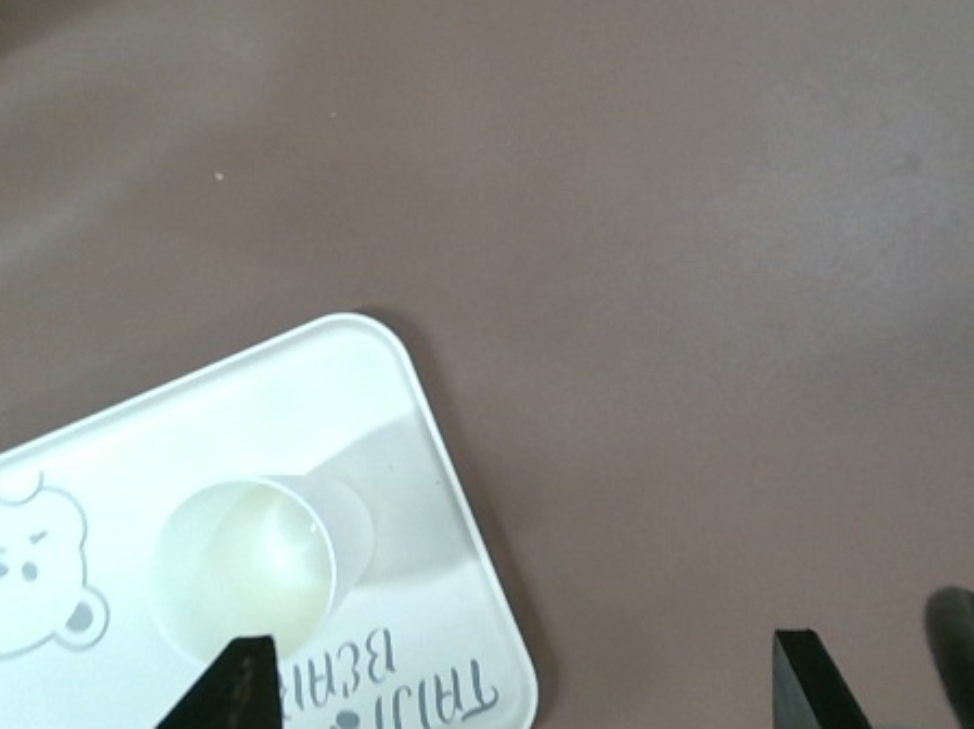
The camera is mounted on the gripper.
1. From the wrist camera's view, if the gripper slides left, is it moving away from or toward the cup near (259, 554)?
Toward.
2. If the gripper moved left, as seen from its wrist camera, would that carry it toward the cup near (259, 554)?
Yes.
